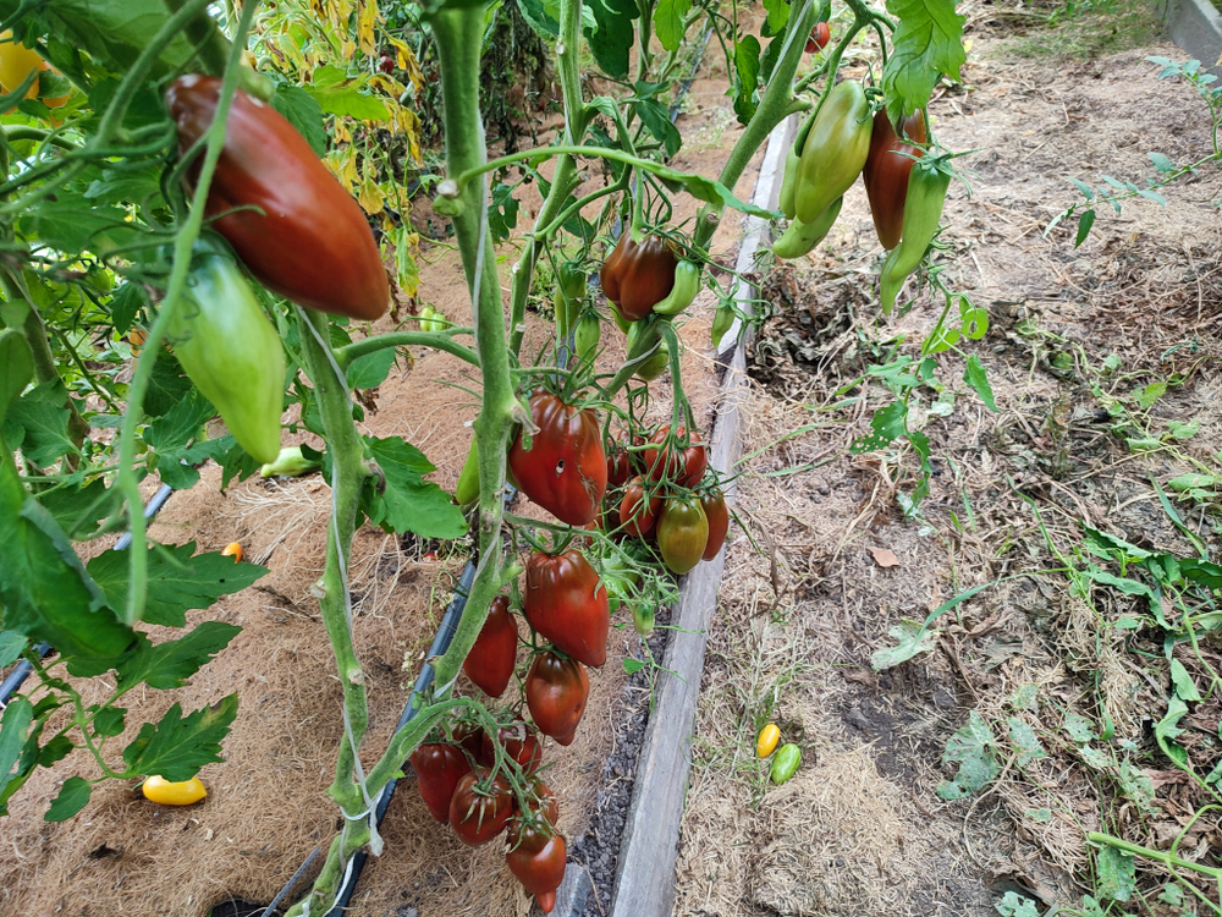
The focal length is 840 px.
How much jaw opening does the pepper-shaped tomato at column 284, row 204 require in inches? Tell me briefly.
Around 1.7 inches, I'd say.
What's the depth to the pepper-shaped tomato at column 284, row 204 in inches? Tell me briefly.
Around 11.4 inches.
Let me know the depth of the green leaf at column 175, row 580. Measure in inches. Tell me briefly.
17.1 inches.
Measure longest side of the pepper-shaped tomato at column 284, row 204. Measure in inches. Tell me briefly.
4.2 inches, roughly.
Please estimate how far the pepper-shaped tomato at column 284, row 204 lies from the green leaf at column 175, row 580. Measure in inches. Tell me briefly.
About 9.3 inches, straight-line.
